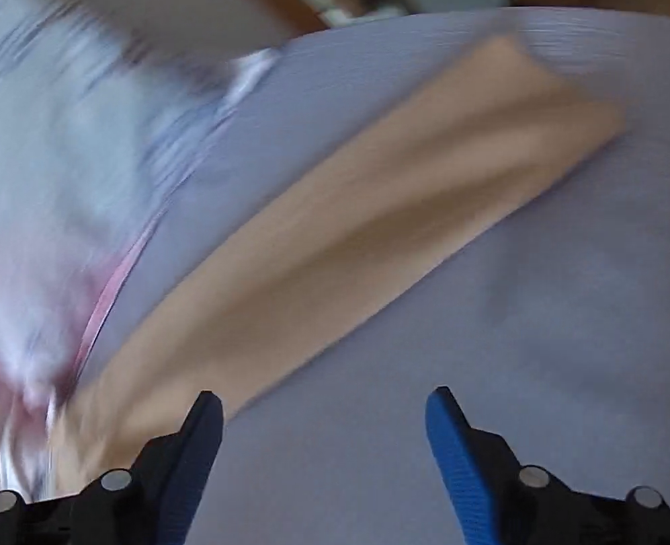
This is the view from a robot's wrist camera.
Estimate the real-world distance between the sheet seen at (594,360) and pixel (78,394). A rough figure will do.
48 centimeters
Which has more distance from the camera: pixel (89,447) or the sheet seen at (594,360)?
Pixel (89,447)
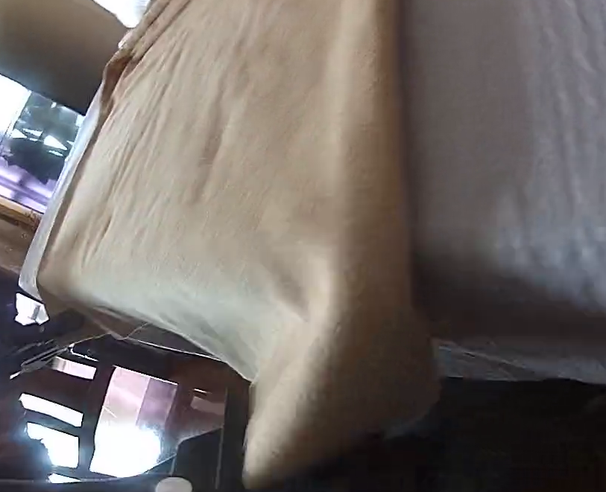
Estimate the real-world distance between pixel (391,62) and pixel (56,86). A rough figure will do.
117 centimeters
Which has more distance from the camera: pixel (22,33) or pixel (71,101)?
Pixel (71,101)
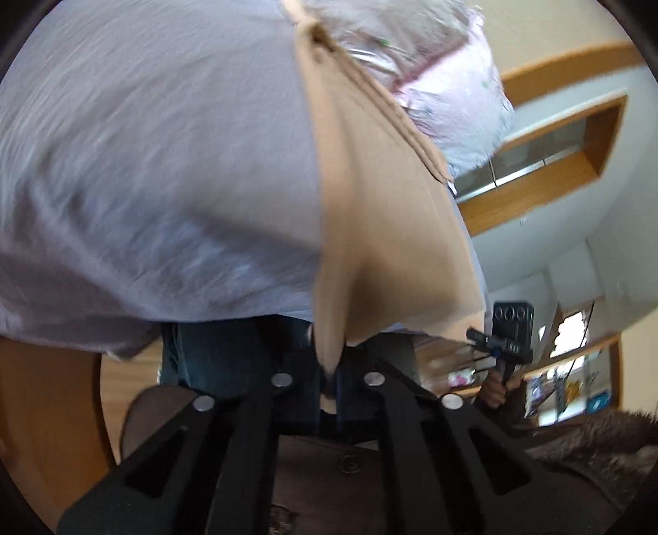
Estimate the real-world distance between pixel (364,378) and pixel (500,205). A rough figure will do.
252 centimeters
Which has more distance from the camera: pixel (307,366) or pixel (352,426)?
Pixel (307,366)
